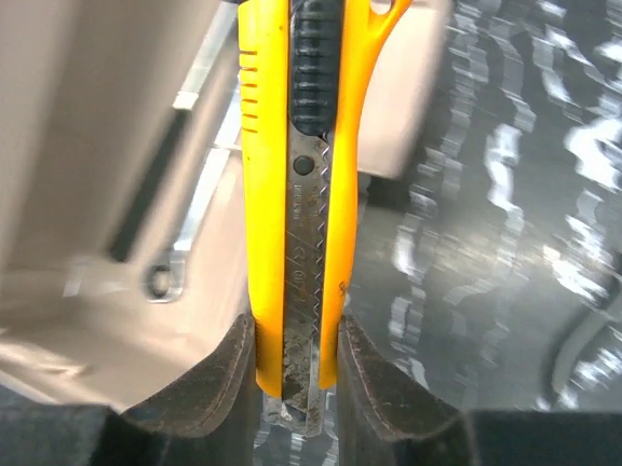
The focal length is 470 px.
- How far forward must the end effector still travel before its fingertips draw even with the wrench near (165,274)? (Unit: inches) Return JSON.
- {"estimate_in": 5.6}
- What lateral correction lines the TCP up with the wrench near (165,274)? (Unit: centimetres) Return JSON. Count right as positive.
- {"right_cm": -9.7}
